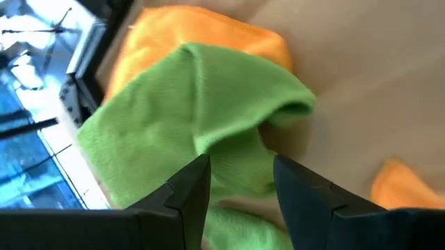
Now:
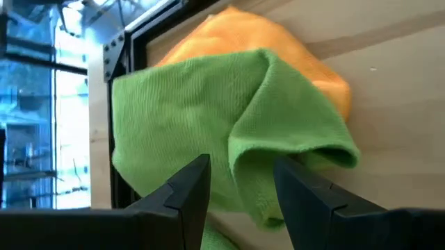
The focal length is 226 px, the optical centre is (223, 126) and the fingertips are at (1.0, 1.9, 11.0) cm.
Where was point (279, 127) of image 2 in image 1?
[232, 107]
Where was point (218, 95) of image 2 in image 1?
[167, 105]
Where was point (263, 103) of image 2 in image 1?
[208, 93]
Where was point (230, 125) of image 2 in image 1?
[189, 127]
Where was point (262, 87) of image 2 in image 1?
[200, 79]
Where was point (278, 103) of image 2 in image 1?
[222, 87]
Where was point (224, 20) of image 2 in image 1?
[144, 26]
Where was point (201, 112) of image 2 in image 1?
[160, 127]
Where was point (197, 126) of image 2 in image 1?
[162, 141]
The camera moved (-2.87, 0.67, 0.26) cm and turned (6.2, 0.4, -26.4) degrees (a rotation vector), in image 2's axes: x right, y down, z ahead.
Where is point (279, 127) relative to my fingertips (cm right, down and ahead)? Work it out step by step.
In image 1: (232, 107)
Lens distortion: small
Without the rotation = (232, 107) rotated by (-6.2, -0.4, 26.4) degrees = (232, 136)
Parallax in x = 232 - 279 = -47 px
Pixels from centre = 232 - 223 = 9 px
Depth = (focal length * move right - pixels from centre * move ahead) / parallax = (226 * (-2.87) - 9 * 0.26) / (-47) = (-648.62 - 2.34) / (-47) = -650.96 / (-47) = 13.9 cm
Right of the camera = (x - centre x) * depth / focal length = (279 - 223) * 13.9 / 226 = 3.4 cm
Down from the camera = (y - centre y) * depth / focal length = (127 - 126) * 13.9 / 226 = 0.1 cm
From the fingertips = (right, down, depth) - fingertips = (3.4, 0.1, 13.9) - (1.0, 1.9, 11.0) = (2.4, -1.8, 2.9) cm
Is that point where the fingertips would close? no
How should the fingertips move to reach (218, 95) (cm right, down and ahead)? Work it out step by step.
In image 1: (167, 105)
Lens distortion: small
Without the rotation = (167, 105) rotated by (-6.2, -0.4, 26.4) degrees = (175, 106)
Parallax in x = 175 - 218 = -43 px
Pixels from centre = 175 - 223 = -48 px
Depth = (focal length * move right - pixels from centre * move ahead) / parallax = (226 * (-2.87) - (-48) * 0.26) / (-43) = (-648.62 - (-12.48)) / (-43) = -636.14 / (-43) = 14.8 cm
Right of the camera = (x - centre x) * depth / focal length = (218 - 223) * 14.8 / 226 = -0.3 cm
Down from the camera = (y - centre y) * depth / focal length = (95 - 126) * 14.8 / 226 = -2.0 cm
From the fingertips = (right, down, depth) - fingertips = (-0.3, -2.0, 14.8) - (1.0, 1.9, 11.0) = (-1.3, -3.9, 3.8) cm
Is that point where the fingertips would close? no
